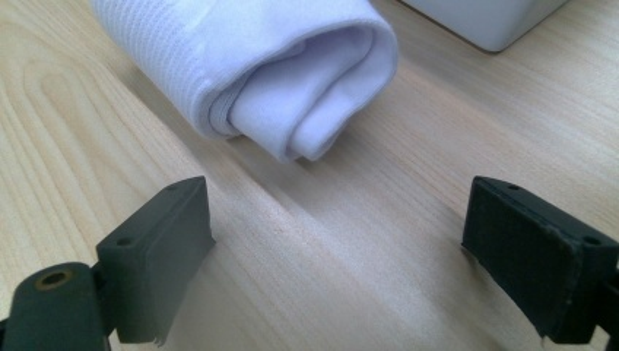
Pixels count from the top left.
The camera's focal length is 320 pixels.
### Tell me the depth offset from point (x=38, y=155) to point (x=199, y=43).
About -0.9 inches

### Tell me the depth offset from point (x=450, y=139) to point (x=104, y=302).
About -2.4 inches

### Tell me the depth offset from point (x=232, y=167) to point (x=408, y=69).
About 0.9 inches

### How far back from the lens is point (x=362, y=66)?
About 3.8 inches

